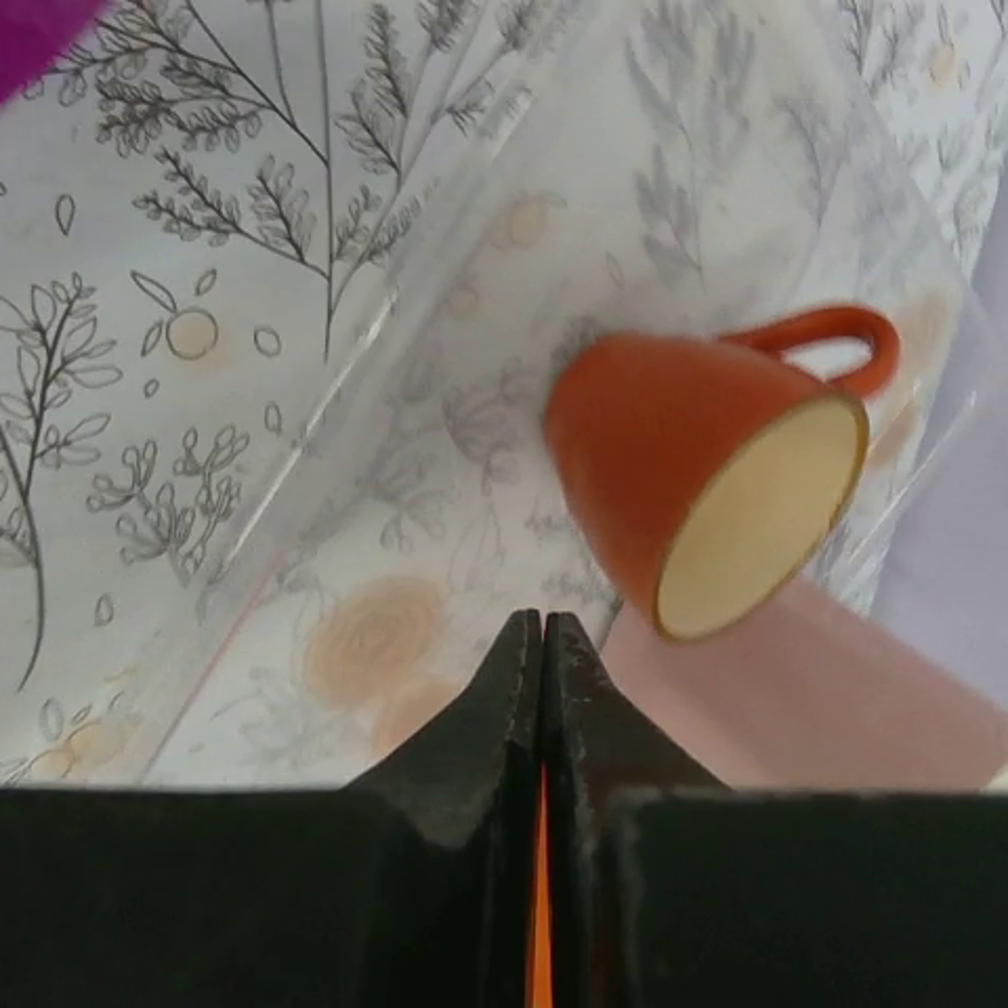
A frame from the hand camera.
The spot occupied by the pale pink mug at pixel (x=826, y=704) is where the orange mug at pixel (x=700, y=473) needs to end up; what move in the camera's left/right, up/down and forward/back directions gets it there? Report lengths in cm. 4.2 cm right; 5.6 cm down; 5.8 cm forward
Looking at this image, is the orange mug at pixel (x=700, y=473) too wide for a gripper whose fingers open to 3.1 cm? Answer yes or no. yes
